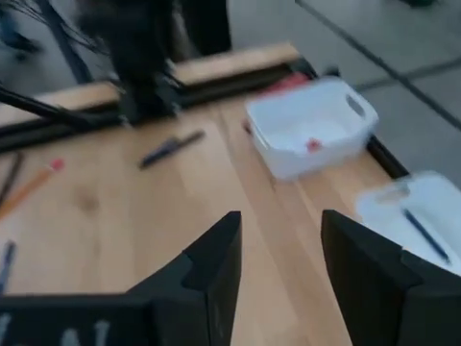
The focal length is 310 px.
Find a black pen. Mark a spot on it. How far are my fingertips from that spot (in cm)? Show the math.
Where the fingertips would meet: at (287, 225), depth ≈ 10.9 cm
Black pen: at (174, 143), depth ≈ 61.2 cm
Forward = object depth − fingertip depth = 61.2 − 10.9 = 50.3 cm
Right of the fingertips ≈ -17.3 cm
Down from the fingertips ≈ -7.4 cm
Total distance = √(forward² + right² + down²) = √(50.3² + (-17.3)² + (-7.4)²) = 53.7 cm
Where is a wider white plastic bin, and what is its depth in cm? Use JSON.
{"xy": [321, 111], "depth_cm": 63.3}
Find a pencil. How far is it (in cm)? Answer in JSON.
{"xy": [43, 174], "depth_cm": 57.3}
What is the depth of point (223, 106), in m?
0.691
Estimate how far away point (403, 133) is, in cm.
183.3
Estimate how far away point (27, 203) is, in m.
0.531
